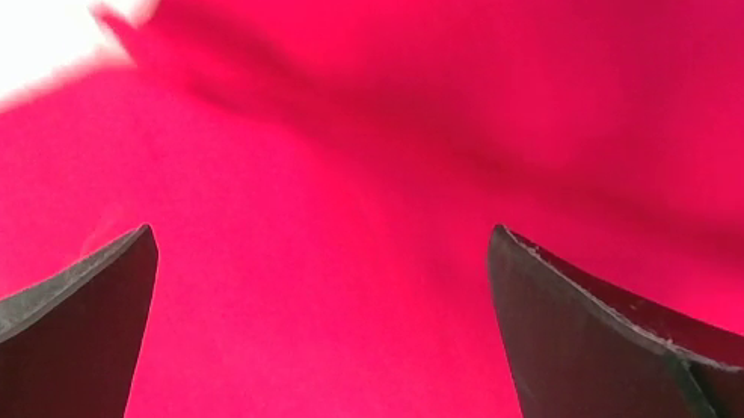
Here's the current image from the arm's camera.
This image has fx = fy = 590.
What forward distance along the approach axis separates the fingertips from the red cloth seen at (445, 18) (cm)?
7.5 cm

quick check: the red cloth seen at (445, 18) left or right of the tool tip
right

